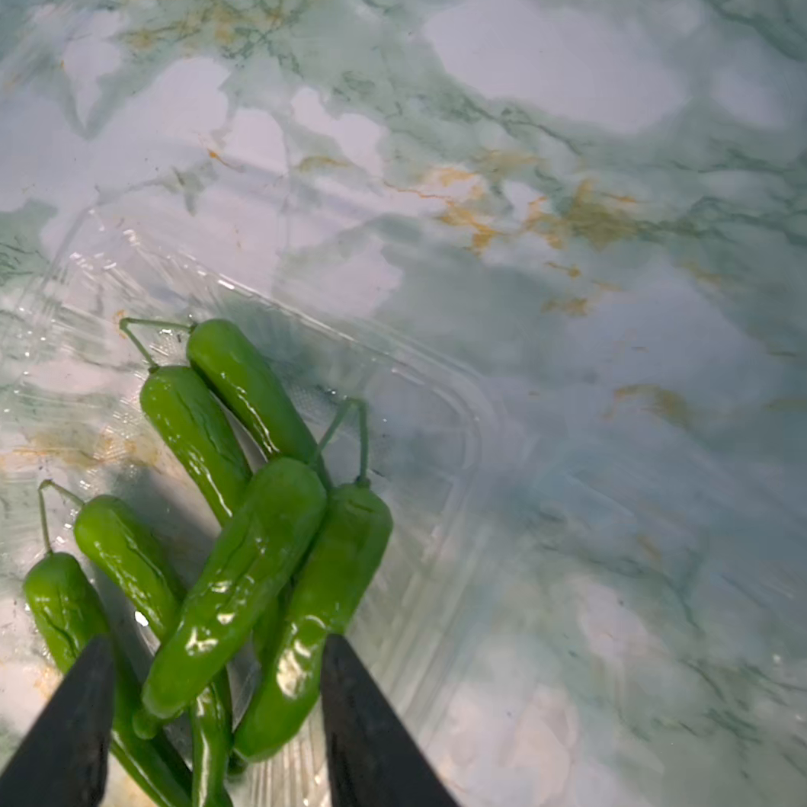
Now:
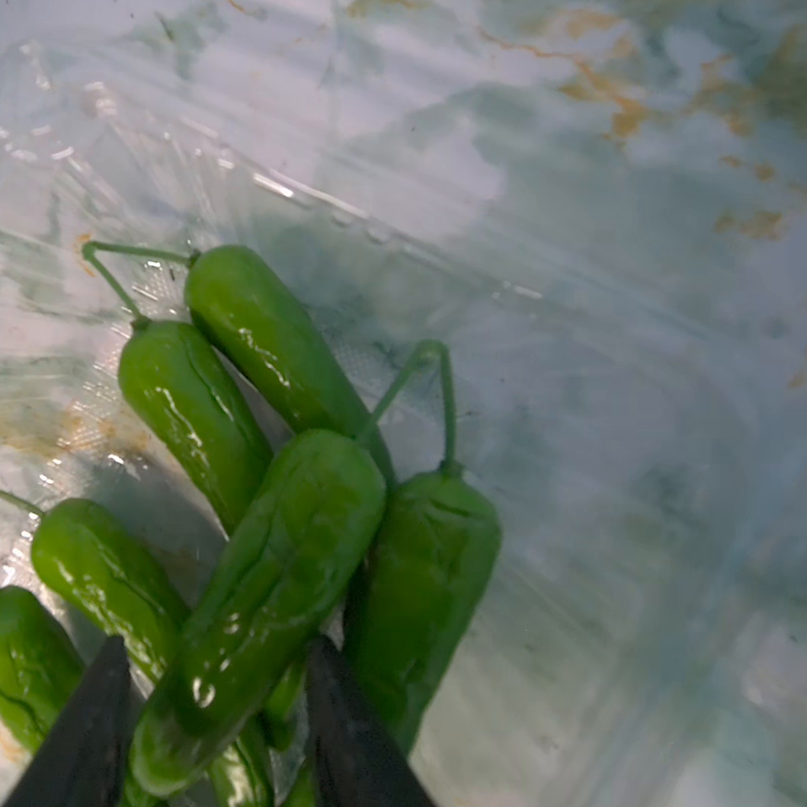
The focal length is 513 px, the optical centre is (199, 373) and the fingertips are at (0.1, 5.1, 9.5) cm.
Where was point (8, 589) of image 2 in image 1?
[58, 553]
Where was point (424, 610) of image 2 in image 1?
[340, 572]
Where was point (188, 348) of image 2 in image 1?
[187, 386]
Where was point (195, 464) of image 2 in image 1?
[192, 469]
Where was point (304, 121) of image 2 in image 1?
[269, 237]
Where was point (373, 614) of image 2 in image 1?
[308, 575]
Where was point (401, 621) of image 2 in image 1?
[326, 579]
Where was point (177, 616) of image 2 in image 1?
[172, 576]
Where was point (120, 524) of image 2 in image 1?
[136, 515]
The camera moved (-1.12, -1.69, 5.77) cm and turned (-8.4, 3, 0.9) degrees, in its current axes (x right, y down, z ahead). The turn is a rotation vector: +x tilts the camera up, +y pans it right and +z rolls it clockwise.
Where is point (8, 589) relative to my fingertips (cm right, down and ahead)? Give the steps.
Same point in image 1: (58, 553)
Lens distortion: small
Without the rotation = (58, 553) rotated by (8.4, -3, -0.9) degrees = (37, 476)
Shift in y = 476 − 589 = -113 px
Pixels from centre = 476 − 373 = 103 px
Depth = (focal length × move down − pixels from centre × move ahead) ÷ shift = (513 × (-1.69) − 103 × 5.77) ÷ (-113) = (-866.97 − 594.31) ÷ (-113) = -1461.28 ÷ (-113) = 12.9 cm
Right of the camera ≈ -4.8 cm
Down from the camera ≈ 5.1 cm
From the fingertips = (right, down, depth) − fingertips = (-4.8, 5.1, 12.9) − (0.1, 5.1, 9.5) = (-4.9, 0.0, 3.4) cm
Between the fingers? no
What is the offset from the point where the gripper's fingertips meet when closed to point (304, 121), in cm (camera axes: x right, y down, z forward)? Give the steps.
Same point in image 1: (269, 237)
Lens distortion: small
Without the rotation = (269, 237) rotated by (8.4, -3, -0.9) degrees = (242, 153)
Shift in x = 242 − 304 = -62 px
Pixels from centre = 242 − 199 = 43 px
Depth = (focal length × move right − pixels from centre × move ahead) ÷ shift = (513 × (-1.12) − 43 × 5.77) ÷ (-62) = (-574.56 − 248.11) ÷ (-62) = -822.67 ÷ (-62) = 13.3 cm
Right of the camera ≈ 2.7 cm
Down from the camera ≈ -6.1 cm
From the fingertips = (right, down, depth) − fingertips = (2.7, -6.1, 13.3) − (0.1, 5.1, 9.5) = (2.6, -11.2, 3.8) cm
Between the fingers? no
